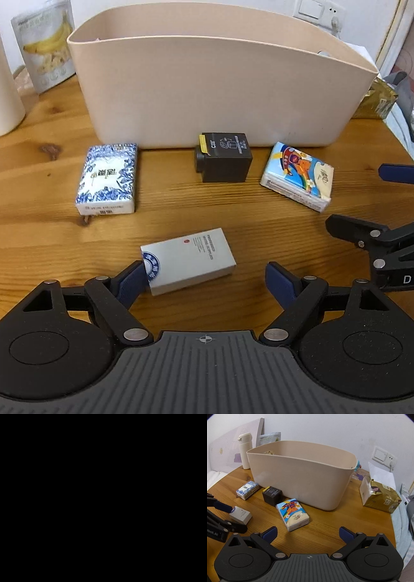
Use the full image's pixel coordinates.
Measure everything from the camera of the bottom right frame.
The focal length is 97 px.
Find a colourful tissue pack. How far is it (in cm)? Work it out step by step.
Position in the image: (293, 514)
Opposite edges: (282, 519), (303, 508)
Apparent size = √((303 − 282)² + (519 − 508)²) = 24 px
Physical size ≈ 4.9 cm
Depth = focal length × physical size / apparent size = 97 × 4.9 / 24 = 19.8 cm
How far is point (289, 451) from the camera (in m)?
0.347
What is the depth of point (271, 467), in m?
0.186
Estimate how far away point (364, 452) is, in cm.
43.8
